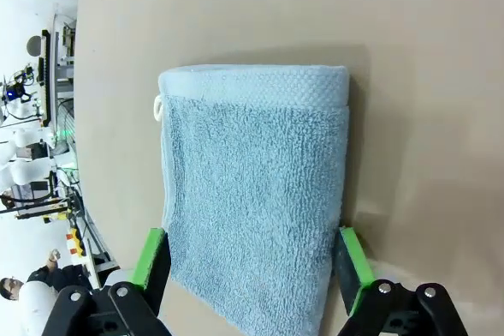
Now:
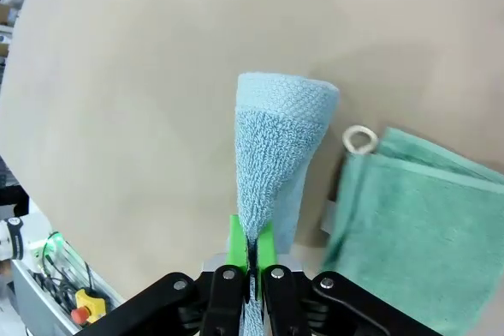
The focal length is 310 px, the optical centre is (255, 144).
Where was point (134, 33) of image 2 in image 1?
[209, 53]
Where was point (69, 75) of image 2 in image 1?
[132, 130]
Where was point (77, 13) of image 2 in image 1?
[124, 34]
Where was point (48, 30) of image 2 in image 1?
[100, 65]
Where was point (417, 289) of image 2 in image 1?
out of view
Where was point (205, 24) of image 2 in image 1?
[374, 6]
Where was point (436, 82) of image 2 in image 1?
out of view
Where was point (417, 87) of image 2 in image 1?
out of view
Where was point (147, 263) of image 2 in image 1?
out of view
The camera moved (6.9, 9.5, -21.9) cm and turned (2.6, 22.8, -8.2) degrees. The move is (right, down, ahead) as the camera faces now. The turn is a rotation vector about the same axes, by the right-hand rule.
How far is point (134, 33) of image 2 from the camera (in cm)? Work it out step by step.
In image 1: (209, 53)
Lens distortion: too large to triangulate
Depth ≈ 41.3 cm
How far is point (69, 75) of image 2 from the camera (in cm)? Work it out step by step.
In image 1: (132, 130)
Lens distortion: too large to triangulate
Depth ≈ 49.4 cm
